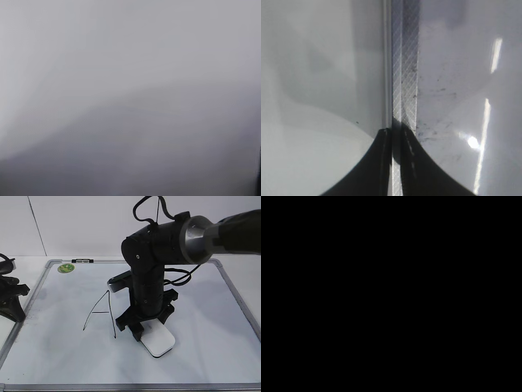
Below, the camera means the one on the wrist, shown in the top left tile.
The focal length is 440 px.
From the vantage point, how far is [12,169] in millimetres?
100

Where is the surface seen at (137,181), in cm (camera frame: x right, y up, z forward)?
(0.2, -1.9, 10.1)

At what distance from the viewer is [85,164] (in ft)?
0.33

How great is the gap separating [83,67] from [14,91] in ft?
0.05

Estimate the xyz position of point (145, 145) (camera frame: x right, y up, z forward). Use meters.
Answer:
(0.003, -0.011, 0.099)

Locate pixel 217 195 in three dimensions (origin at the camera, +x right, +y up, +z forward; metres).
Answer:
(0.020, -0.022, 0.103)

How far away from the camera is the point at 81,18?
9.1 cm

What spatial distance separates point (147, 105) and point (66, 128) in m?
0.02

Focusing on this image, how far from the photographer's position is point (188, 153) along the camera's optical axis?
10.0 cm

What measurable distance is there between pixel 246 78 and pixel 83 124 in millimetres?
37

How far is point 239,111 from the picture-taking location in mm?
97

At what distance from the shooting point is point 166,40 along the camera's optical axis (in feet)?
0.30

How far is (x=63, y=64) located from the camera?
0.309 feet

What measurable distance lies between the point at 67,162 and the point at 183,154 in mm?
26

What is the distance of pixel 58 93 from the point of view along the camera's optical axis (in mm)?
96

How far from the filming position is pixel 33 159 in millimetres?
100
